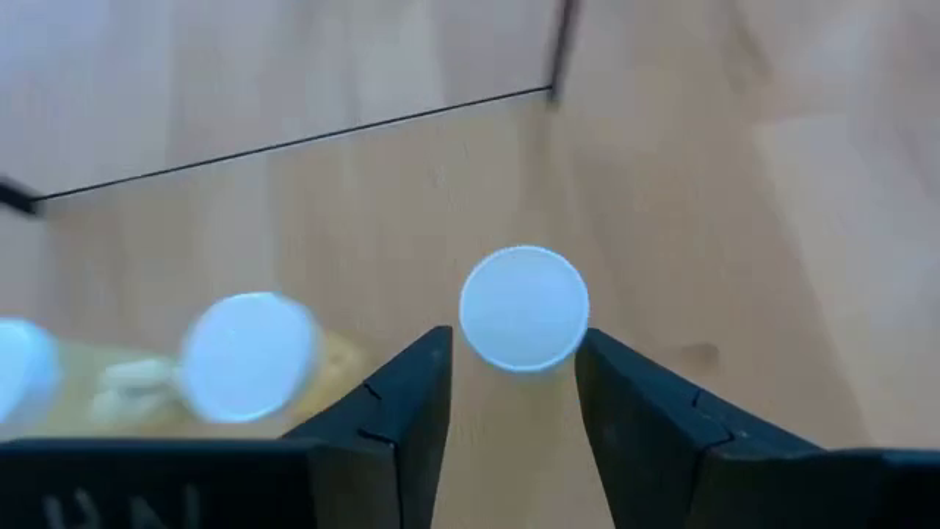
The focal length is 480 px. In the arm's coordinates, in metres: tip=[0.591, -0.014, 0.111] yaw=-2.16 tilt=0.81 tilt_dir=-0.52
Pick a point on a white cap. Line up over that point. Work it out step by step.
White cap: at (523, 294)
Spot straight below the gripper: (518, 351)
Gap right in the image ≈ 0.001 m
Gap up in the image ≈ 0.007 m
Image right, in the arm's axes = (cos(yaw), sin(yaw)) = (cos(-2.16), sin(-2.16)) = (-0.556, -0.831)
Image up, in the arm's axes = (-sin(yaw), cos(yaw)) = (0.831, -0.556)
Move = gap right * image right + gap up * image up = 0.001 * (-0.556, -0.831) + 0.007 * (0.831, -0.556) = (0.005, -0.005) m
New position = tip + move = (0.591, -0.014) + (0.005, -0.005) = (0.596, -0.019) m
Length of the move = sqrt(0.005^2 + (-0.005)^2) = 0.007 m
Lined up already (within 0.02 m)? 0.007 < 0.02, so yes
